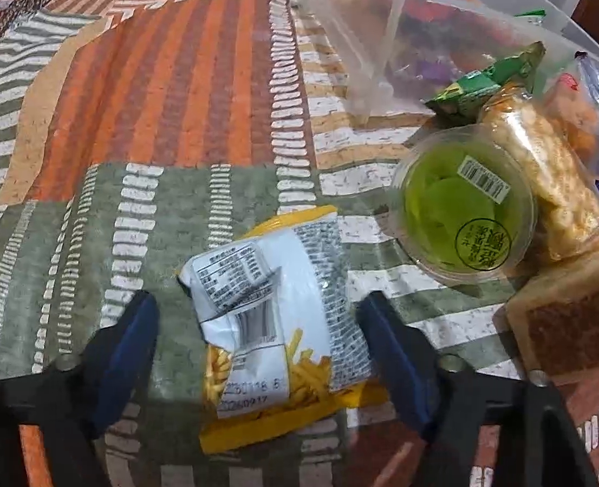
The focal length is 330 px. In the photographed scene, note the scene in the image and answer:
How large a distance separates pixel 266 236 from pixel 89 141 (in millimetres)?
131

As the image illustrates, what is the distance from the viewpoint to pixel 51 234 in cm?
14.5

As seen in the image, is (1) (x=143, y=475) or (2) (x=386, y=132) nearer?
(1) (x=143, y=475)

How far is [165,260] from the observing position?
0.391 ft

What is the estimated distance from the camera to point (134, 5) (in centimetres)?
30.0

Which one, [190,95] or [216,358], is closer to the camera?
[216,358]

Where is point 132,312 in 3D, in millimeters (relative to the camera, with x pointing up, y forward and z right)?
(-22, 90, -49)

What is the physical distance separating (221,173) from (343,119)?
7.0 cm

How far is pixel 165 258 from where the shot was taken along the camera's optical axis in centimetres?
11.9

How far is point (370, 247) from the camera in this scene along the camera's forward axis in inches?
5.28

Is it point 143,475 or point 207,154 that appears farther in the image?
point 207,154

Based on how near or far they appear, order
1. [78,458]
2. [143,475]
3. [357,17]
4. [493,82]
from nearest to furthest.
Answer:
[78,458]
[143,475]
[493,82]
[357,17]

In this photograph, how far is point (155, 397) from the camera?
9.6 centimetres

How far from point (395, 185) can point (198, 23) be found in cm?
17.6

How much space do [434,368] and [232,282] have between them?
65 mm

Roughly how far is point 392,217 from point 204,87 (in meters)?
0.121

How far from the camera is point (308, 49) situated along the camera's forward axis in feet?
0.628

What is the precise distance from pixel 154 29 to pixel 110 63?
4.3 cm

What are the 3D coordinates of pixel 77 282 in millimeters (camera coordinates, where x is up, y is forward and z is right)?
(-17, 108, -85)

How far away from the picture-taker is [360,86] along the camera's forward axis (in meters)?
0.157

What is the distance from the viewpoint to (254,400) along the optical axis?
3.73 inches

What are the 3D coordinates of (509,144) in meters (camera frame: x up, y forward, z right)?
(0.037, 0.111, 0.087)

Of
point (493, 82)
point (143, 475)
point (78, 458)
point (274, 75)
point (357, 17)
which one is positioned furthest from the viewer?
point (274, 75)
